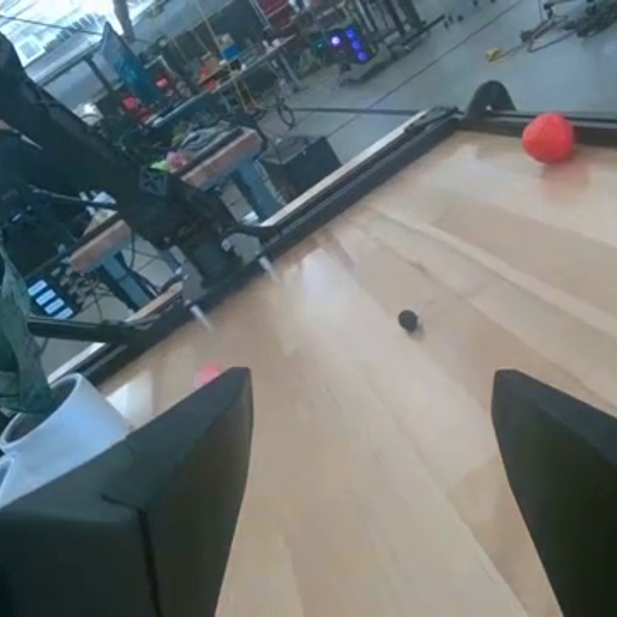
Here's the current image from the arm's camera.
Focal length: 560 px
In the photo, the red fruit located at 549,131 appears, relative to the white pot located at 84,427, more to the right.
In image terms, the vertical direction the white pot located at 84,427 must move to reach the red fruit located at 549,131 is up.
